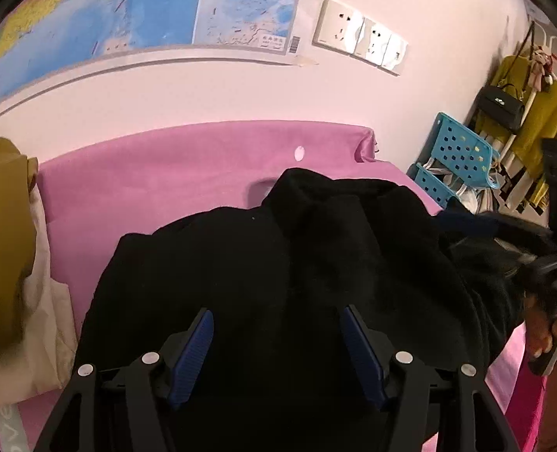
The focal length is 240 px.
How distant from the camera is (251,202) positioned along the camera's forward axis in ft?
0.83

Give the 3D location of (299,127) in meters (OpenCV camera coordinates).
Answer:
(0.035, -0.167, 0.378)

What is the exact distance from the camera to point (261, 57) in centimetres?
26.8

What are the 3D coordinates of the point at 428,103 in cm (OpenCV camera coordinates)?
(42.9, -36.6, 52.5)

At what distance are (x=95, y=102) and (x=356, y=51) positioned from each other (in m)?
0.40

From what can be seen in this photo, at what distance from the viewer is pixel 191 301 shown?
4.73 inches

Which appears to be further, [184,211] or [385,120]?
[385,120]

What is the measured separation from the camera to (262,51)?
0.856 feet

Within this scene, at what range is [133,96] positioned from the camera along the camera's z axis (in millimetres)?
218

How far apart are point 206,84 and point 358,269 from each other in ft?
0.93

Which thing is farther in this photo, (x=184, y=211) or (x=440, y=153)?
(x=440, y=153)

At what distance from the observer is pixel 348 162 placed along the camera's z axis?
1.483 feet

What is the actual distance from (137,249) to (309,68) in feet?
1.13

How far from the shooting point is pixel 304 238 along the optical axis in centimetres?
17.0

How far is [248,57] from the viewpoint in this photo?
10.21 inches

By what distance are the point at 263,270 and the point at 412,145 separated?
72.8cm

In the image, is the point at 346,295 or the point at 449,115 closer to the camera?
the point at 346,295

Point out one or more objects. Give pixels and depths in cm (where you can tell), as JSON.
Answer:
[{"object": "cream cloth", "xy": [45, 313]}, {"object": "mustard sweater", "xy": [547, 114]}, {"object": "black handbag", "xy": [502, 103]}, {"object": "pink sheet", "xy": [158, 169], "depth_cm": 27.9}]
